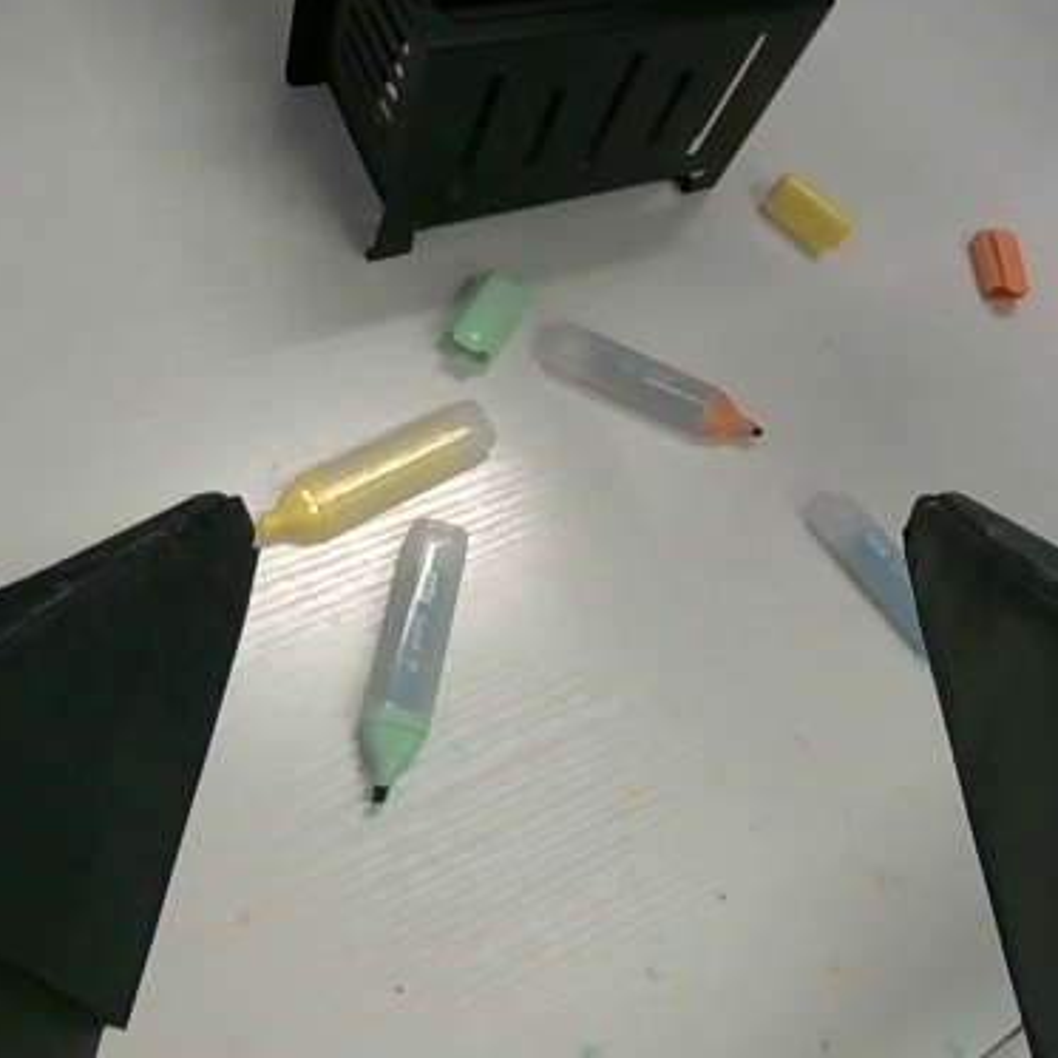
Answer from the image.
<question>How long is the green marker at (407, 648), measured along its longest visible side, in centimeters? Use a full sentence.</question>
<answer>The longest visible dimension of the green marker at (407, 648) is 10.3 cm.</answer>
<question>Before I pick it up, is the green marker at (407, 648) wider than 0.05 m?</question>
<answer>nope</answer>
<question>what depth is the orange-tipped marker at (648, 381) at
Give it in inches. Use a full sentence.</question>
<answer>The orange-tipped marker at (648, 381) has a depth from the camera of 19.0 in.</answer>
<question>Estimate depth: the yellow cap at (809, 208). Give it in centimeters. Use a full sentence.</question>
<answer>Seen from the camera, the yellow cap at (809, 208) lies at a depth of 55.8 cm.</answer>
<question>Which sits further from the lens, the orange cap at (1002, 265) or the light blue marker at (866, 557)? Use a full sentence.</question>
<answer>Ranking the light blue marker at (866, 557) and the orange cap at (1002, 265) by depth, the farther comes out as the orange cap.</answer>
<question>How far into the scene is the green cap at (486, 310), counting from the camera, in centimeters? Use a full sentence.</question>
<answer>The estimated depth of the green cap at (486, 310) from the camera is 46.6 cm.</answer>
